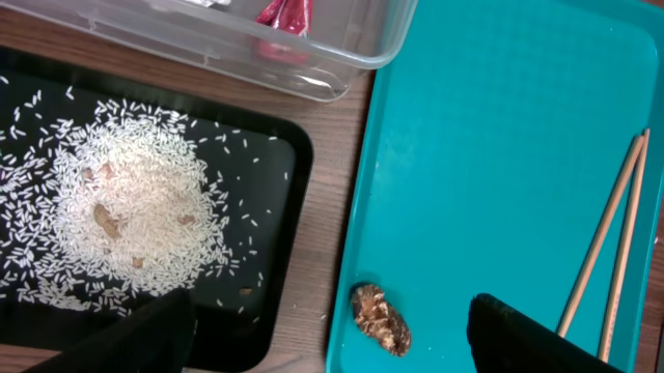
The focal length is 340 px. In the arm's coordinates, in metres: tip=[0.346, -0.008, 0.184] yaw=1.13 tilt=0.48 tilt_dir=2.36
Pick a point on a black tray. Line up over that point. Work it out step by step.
Black tray: at (43, 326)
Going straight down, the gripper lands at: (293, 228)
Gap right in the picture: about -0.181 m
Gap up in the picture: about -0.071 m
Picture right, in the arm's axes = (cos(yaw), sin(yaw)) = (cos(1.13), sin(1.13)) = (0.427, 0.904)
Picture up, in the arm's axes = (-sin(yaw), cos(yaw)) = (-0.904, 0.427)
Move = gap right * picture right + gap up * picture up = -0.181 * (0.427, 0.904) + (-0.071) * (-0.904, 0.427) = (-0.013, -0.194) m
New position = tip + move = (0.346, -0.008) + (-0.013, -0.194) = (0.333, -0.202) m
Distance to move = sqrt((-0.013)^2 + (-0.194)^2) = 0.194 m
Lined up before moving (within 0.02 m)? 0.194 >= 0.02, so no
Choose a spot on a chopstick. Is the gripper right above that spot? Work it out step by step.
Chopstick: at (635, 193)
Going straight down, the gripper lands at: (293, 228)
Gap right in the picture: about 0.340 m
Gap up in the picture: about 0.031 m
Picture right, in the arm's axes = (cos(yaw), sin(yaw)) = (cos(1.13), sin(1.13)) = (0.427, 0.904)
Picture up, in the arm's axes = (-sin(yaw), cos(yaw)) = (-0.904, 0.427)
Move = gap right * picture right + gap up * picture up = 0.340 * (0.427, 0.904) + 0.031 * (-0.904, 0.427) = (0.117, 0.321) m
New position = tip + move = (0.346, -0.008) + (0.117, 0.321) = (0.463, 0.313) m
Distance to move = sqrt(0.117^2 + 0.321^2) = 0.342 m
Lined up (within 0.02 m)? 0.342 >= 0.02, so no
